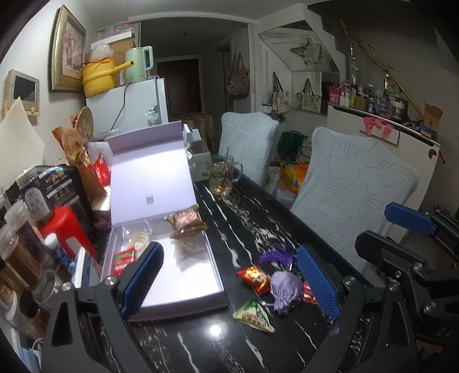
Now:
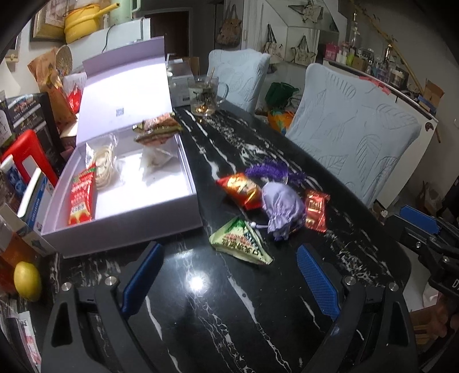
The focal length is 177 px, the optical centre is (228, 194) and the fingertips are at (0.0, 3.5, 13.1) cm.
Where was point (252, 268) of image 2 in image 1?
[262, 333]
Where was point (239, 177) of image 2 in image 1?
[253, 270]
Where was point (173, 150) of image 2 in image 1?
[201, 243]
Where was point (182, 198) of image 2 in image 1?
[213, 294]
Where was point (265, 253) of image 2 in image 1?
[270, 325]
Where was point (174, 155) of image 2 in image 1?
[202, 248]
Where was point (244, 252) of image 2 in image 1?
[256, 324]
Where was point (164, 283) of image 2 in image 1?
[201, 344]
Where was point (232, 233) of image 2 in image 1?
[248, 311]
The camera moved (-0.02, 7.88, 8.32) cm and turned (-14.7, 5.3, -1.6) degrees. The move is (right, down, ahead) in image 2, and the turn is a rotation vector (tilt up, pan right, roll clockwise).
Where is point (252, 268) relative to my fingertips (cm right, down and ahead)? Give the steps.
Same point in image 1: (262, 333)
Lens distortion: too large to triangulate
Depth ≈ 18.2 cm
Right of the camera ≈ 2.7 cm
Down from the camera ≈ 8.2 cm
Offset = (right, down, depth) - fingertips = (2.7, 8.2, 18.2) - (0.0, 3.5, 13.1) = (2.7, 4.7, 5.1) cm
Between the fingers? no
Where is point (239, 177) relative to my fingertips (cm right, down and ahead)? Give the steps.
Same point in image 1: (253, 270)
Lens distortion: too large to triangulate
Depth ≈ 23.4 cm
Right of the camera = (x - centre x) · depth / focal length = (239 - 228) · 23.4 / 177 = 1.5 cm
Down from the camera = (y - centre y) · depth / focal length = (177 - 194) · 23.4 / 177 = -2.2 cm
Offset = (right, down, depth) - fingertips = (1.5, -2.2, 23.4) - (0.0, 3.5, 13.1) = (1.5, -5.7, 10.3) cm
Between the fingers? no
